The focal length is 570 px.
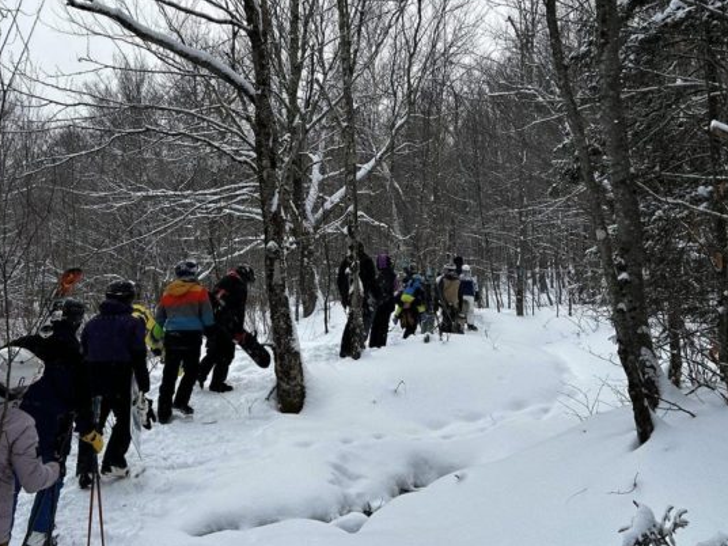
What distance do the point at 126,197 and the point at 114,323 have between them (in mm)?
8432

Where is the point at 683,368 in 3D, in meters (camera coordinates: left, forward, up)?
(-4.91, 9.12, -1.47)

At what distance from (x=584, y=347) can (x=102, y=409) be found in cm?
1242

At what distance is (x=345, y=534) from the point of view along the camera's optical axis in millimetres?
4196

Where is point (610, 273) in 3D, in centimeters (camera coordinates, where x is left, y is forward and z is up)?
(-187, 448, 0)

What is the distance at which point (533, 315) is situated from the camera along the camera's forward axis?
23872 mm

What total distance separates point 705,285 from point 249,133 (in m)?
9.45

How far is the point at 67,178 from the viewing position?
1897cm

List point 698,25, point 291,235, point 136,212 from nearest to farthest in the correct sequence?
point 698,25 < point 291,235 < point 136,212

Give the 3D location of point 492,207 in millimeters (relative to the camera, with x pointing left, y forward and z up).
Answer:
(-6127, 27857, 3172)

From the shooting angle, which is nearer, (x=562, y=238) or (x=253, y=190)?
(x=253, y=190)

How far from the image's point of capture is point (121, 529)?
13.7 feet

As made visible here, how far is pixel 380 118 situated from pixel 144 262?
10124 millimetres

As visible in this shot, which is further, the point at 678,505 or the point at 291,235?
the point at 291,235

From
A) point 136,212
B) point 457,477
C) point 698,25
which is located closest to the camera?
point 457,477

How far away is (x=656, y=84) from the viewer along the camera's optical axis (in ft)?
24.0

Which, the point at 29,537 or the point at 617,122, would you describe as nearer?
the point at 29,537

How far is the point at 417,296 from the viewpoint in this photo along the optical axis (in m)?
11.6

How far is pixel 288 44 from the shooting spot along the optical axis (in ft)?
33.9

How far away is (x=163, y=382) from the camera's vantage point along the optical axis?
21.3ft

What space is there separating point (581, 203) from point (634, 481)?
9740mm

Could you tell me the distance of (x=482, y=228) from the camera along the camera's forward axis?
23.2 metres

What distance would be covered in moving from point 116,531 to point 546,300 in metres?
34.0
